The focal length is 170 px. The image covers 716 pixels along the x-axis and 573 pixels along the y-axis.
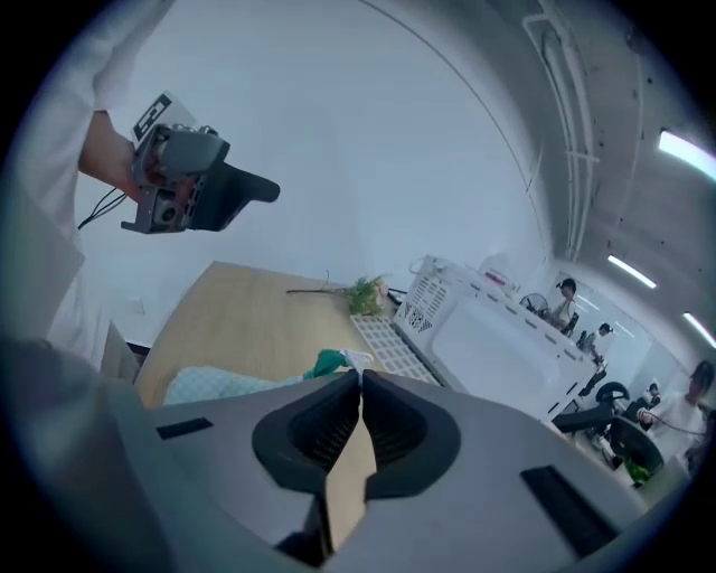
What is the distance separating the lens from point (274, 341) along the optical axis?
0.316 metres

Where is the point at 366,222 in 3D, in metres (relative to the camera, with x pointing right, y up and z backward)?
(0.030, 0.326, -0.798)

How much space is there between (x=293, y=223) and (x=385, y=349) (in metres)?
0.615

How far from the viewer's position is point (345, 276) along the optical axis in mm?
903

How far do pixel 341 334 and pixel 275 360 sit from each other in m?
0.185

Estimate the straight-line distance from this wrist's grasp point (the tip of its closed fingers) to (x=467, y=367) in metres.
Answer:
0.311

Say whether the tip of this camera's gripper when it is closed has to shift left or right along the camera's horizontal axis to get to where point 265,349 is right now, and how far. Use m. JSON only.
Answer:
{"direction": "left", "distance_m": 0.175}

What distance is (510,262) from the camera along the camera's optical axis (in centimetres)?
119.9

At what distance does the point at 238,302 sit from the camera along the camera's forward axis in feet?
1.214

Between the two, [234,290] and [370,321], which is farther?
[370,321]

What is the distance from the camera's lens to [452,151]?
2.468 ft

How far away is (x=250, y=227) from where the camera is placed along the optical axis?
1.977 feet

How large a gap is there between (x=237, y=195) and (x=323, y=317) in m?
0.366

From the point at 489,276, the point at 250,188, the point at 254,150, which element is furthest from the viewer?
the point at 489,276

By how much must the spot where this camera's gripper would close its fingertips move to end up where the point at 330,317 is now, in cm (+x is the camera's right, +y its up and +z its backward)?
(-7.9, -3.0, -37.0)

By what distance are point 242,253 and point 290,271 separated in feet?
0.759

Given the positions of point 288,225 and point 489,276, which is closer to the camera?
point 288,225

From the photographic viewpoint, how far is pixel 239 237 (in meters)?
0.602

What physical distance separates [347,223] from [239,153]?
53.6 cm

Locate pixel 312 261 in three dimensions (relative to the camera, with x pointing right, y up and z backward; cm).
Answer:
(-22.9, 13.0, -78.8)

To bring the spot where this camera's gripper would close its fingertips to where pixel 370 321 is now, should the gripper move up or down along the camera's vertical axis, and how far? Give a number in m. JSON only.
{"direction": "down", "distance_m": 0.054}

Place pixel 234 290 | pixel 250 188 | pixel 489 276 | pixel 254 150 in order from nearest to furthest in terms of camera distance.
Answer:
pixel 250 188 → pixel 234 290 → pixel 254 150 → pixel 489 276

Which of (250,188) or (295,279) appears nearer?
(250,188)

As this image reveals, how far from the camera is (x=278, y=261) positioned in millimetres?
719

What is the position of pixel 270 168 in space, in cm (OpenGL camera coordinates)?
(-34.7, 46.3, -52.5)

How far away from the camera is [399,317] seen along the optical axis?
518mm

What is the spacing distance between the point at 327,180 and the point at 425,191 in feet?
1.792
